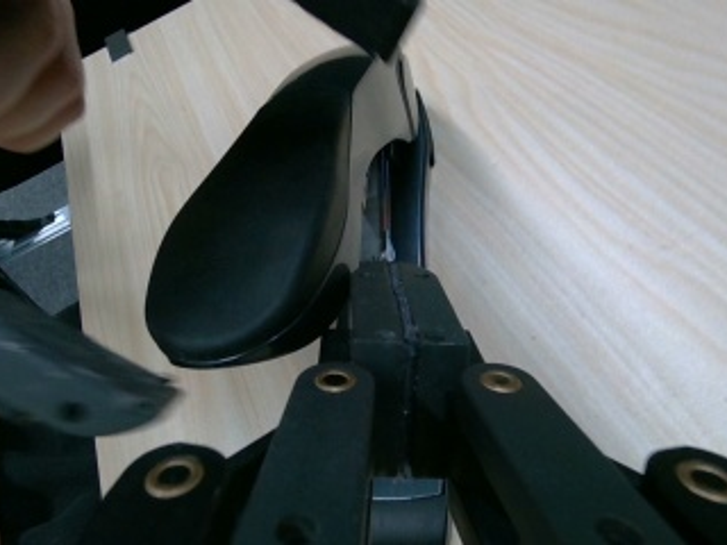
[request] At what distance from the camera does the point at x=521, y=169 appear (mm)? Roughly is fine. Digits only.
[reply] 255
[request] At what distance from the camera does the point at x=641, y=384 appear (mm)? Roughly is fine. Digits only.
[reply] 189
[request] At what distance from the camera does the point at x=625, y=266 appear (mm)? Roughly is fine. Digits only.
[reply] 214
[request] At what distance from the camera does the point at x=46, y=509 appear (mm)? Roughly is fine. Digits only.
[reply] 245
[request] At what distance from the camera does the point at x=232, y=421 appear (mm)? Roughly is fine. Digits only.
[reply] 221
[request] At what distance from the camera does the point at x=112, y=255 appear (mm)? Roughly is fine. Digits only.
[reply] 296
